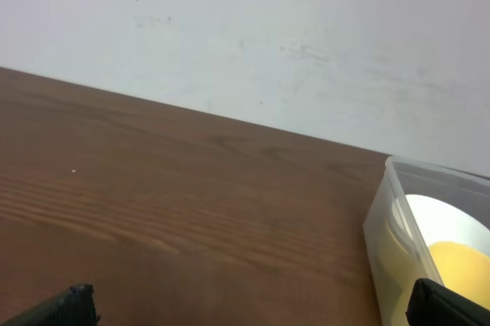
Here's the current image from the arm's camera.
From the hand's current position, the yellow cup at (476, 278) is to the right.
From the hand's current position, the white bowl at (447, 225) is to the right.
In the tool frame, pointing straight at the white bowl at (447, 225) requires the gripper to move down.
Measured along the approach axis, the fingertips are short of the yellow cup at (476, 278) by 13 centimetres.
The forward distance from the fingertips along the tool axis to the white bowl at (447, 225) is 24 centimetres.
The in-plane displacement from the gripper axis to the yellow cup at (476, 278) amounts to 19 centimetres right and 12 centimetres down.
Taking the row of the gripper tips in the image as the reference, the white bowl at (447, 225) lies above it.
